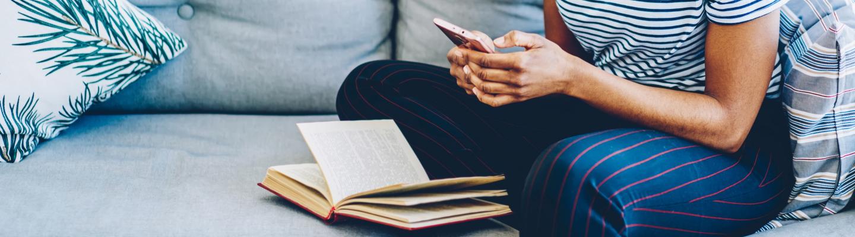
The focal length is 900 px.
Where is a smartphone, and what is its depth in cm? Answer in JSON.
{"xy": [462, 37], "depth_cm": 107.3}
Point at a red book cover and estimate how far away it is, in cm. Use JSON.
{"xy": [337, 218], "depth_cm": 108.7}
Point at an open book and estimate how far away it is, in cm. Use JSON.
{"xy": [376, 180], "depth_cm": 113.8}
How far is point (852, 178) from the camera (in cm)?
108.1
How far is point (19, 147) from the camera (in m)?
1.288
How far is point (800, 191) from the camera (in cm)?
109.1
